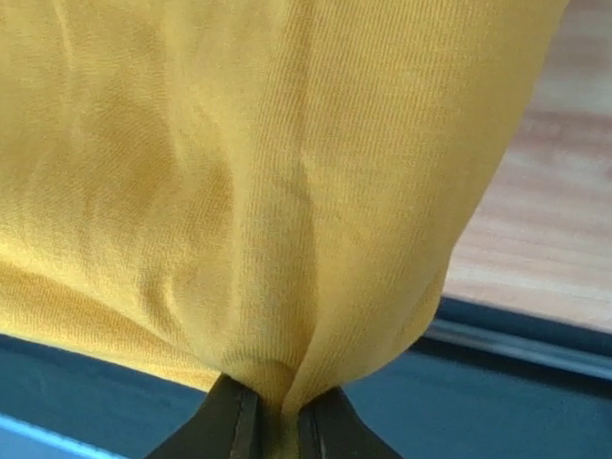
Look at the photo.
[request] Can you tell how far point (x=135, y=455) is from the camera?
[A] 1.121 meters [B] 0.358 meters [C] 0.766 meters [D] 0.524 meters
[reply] [B] 0.358 meters
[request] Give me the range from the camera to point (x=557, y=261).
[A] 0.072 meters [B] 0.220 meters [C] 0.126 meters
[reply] [B] 0.220 meters
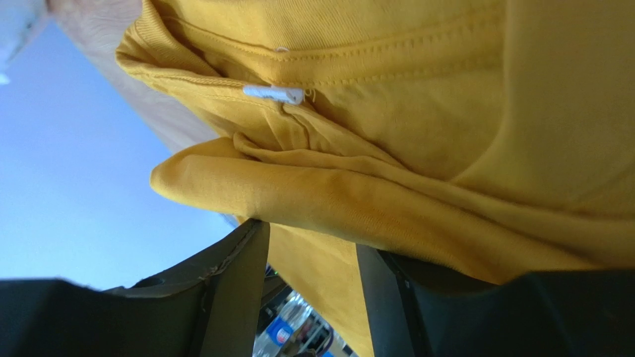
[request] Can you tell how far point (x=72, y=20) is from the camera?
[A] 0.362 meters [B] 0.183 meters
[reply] [A] 0.362 meters
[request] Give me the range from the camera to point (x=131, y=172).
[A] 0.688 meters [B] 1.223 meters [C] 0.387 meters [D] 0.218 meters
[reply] [A] 0.688 meters
